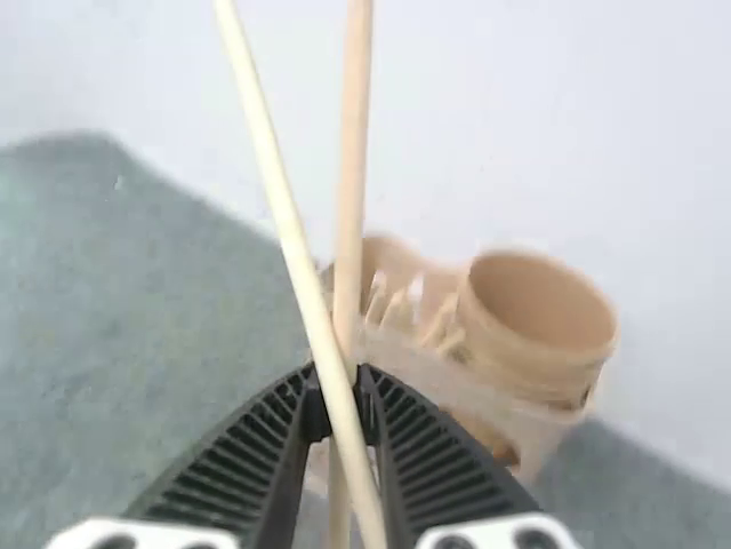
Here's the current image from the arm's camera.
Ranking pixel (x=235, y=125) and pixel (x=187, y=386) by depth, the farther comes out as pixel (x=235, y=125).
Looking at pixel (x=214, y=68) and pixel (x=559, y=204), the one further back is pixel (x=214, y=68).
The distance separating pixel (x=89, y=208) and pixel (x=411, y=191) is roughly 31.6 centimetres.
